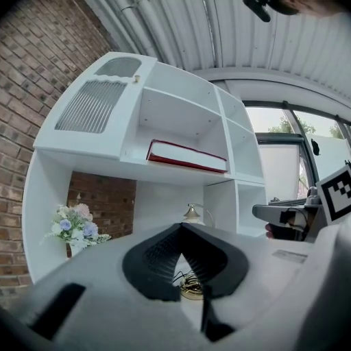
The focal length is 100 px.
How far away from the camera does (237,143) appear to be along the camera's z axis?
2.167ft

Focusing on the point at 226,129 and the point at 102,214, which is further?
the point at 102,214

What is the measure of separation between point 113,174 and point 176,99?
427 mm

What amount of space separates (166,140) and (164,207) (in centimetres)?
56.6

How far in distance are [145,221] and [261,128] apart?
1.813m

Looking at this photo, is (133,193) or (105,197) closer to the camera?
(105,197)

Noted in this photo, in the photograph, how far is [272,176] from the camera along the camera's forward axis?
940 millimetres

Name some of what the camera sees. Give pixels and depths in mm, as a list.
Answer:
- red book (186,156): 295 mm

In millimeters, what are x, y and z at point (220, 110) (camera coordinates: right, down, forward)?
(236, -341, 464)

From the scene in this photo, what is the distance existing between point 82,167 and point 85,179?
0.929 ft

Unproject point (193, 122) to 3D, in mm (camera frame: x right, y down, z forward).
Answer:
(98, -288, 517)

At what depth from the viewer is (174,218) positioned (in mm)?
830

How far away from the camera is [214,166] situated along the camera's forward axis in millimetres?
330

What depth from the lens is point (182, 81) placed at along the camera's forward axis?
20.77 inches

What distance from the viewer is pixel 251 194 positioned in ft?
1.757

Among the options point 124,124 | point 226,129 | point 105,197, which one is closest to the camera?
point 124,124

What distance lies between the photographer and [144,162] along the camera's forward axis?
271 mm

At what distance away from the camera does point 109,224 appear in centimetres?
67.5
